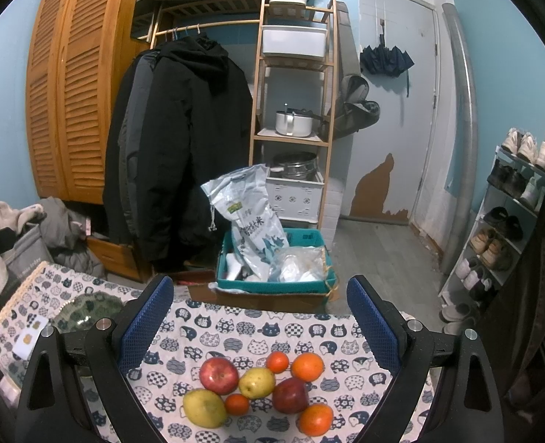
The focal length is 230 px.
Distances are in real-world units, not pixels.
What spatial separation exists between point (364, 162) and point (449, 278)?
1.009 m

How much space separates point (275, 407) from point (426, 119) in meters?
1.916

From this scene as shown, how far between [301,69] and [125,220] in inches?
38.05

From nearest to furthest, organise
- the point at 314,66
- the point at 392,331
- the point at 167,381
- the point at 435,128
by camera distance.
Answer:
the point at 392,331 → the point at 167,381 → the point at 314,66 → the point at 435,128

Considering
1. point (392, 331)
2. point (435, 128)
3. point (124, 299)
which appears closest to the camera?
point (392, 331)

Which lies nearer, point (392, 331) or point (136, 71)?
point (392, 331)

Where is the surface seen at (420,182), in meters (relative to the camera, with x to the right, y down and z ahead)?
(1.229, -0.315, 1.575)

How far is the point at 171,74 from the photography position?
21.21 inches

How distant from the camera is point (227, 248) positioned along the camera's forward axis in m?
0.764

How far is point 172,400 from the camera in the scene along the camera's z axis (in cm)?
28.6

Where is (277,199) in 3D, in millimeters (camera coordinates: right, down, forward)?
(19, -84, 848)

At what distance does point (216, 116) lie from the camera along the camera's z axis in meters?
0.701

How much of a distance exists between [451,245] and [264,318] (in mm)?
1342

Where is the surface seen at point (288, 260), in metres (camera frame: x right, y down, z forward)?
(0.048, 0.117, 0.685)

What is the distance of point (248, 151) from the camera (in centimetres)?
85.3

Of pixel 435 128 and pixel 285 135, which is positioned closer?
pixel 285 135

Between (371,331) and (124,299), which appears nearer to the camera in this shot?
(371,331)

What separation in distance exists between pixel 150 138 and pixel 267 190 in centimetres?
45.1

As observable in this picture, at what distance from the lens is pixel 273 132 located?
865 millimetres

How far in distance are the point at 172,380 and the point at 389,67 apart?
178.5 centimetres

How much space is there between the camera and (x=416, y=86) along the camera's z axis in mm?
1216

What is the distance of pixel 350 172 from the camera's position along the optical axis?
159.5cm

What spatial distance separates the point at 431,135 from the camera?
1.373 metres
